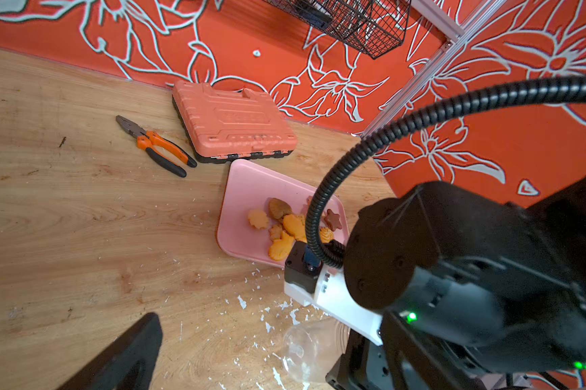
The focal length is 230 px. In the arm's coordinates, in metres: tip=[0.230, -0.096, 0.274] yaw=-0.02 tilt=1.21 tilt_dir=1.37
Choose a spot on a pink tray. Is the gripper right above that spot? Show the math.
Pink tray: pixel (245, 189)
Spot straight below the gripper: (176, 373)
Offset right in the image ≈ 0.066 m
Offset up in the image ≈ 0.300 m
Image right, in the arm's axes = (cos(yaw), sin(yaw)) = (cos(-0.02), sin(-0.02)) = (1.000, -0.020)
Image up, in the arm's axes = (-sin(yaw), cos(yaw)) = (0.020, 1.000)
Move = offset right × image right + offset up × image up = 0.066 × (1.000, -0.020) + 0.300 × (0.020, 1.000) = (0.072, 0.299) m
Target = tip + move = (0.230, -0.096) + (0.072, 0.299) = (0.302, 0.203) m
Distance to move = √(0.072² + 0.299²) = 0.308 m
Lined up (within 0.02 m)? 0.308 ≥ 0.02, so no
